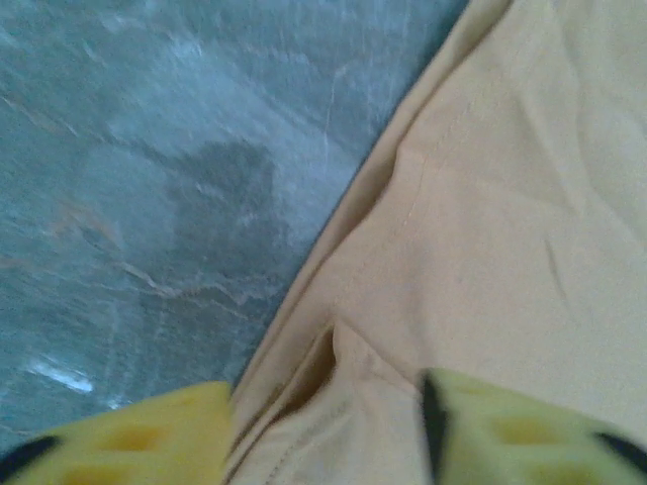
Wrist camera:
How far does the camera sit from pixel [333, 368]?
Answer:
about 133 millimeters
How far does the camera sit from pixel [120, 132]?
Answer:
about 109 millimeters
How far does the camera sit from pixel [620, 199]?
Answer:
about 151 millimeters
How far does the camera sit from pixel [331, 248]?
Answer:
about 127 millimeters
How far does the camera sit from pixel [307, 229]?
Answer:
about 125 millimeters
How far does the camera sit from pixel [298, 182]?
Answer:
about 122 millimeters
For this image, determine the depth of pixel [211, 191].
Answer:
about 117 millimeters
